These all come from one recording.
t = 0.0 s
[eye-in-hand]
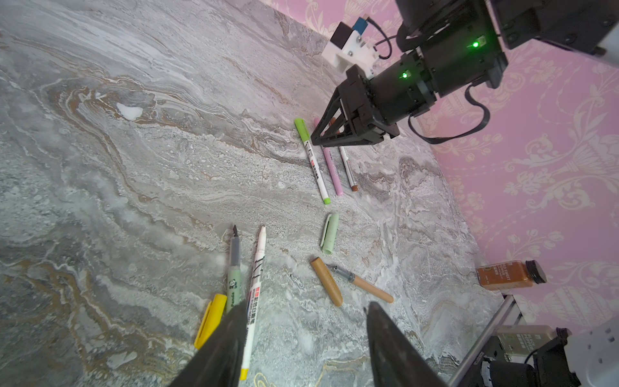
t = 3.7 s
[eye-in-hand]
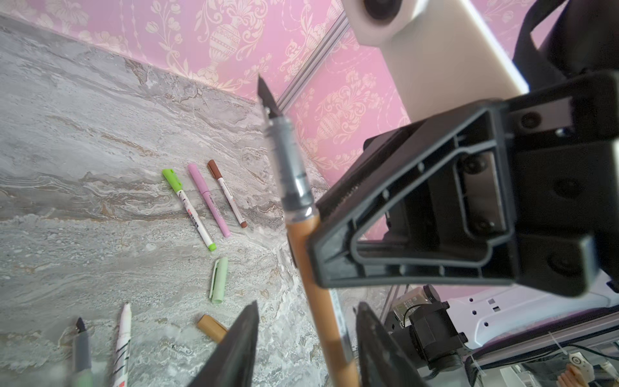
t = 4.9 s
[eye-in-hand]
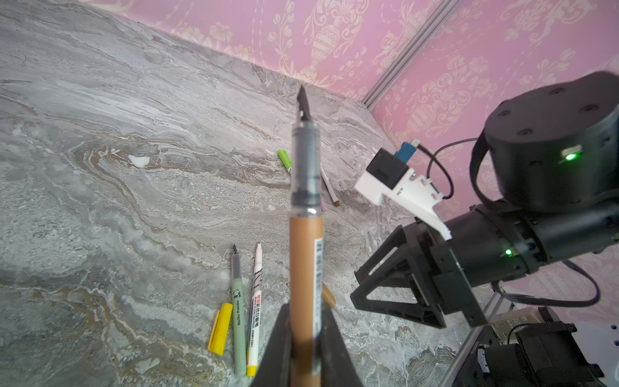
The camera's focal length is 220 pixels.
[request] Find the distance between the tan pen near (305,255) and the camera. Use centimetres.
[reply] 7
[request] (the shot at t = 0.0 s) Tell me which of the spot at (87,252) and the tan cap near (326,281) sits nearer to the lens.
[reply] spot at (87,252)
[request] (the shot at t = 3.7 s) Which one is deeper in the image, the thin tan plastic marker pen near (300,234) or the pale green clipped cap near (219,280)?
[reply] pale green clipped cap
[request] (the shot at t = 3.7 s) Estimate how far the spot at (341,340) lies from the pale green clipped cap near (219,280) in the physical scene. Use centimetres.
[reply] 26
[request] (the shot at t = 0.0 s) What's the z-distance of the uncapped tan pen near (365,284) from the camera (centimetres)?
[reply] 30
